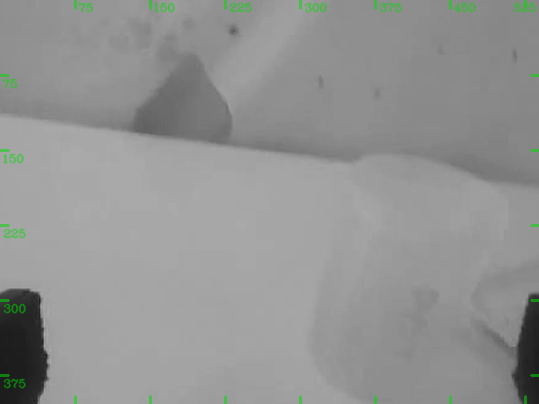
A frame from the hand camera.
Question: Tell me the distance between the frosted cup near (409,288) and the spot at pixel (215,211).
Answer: Straight line: 10.0 inches.

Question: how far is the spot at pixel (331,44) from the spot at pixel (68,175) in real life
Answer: The distance is about 12.4 inches.

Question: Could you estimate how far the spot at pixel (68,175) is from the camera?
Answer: It's roughly 22.5 inches from the lens.

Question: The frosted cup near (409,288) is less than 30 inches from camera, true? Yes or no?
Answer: Yes

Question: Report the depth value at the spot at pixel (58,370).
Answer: Its depth is about 14.3 inches.

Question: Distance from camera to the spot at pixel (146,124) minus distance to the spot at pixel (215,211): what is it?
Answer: Looks like 5.3 inches.

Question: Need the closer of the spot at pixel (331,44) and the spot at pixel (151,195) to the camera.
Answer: It's the spot at pixel (151,195).

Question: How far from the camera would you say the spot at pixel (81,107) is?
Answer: Close to 27.0 inches.

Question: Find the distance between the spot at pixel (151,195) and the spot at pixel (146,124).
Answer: Looks like 6.2 inches.

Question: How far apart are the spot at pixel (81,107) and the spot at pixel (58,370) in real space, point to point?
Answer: It comes to 15.5 inches.

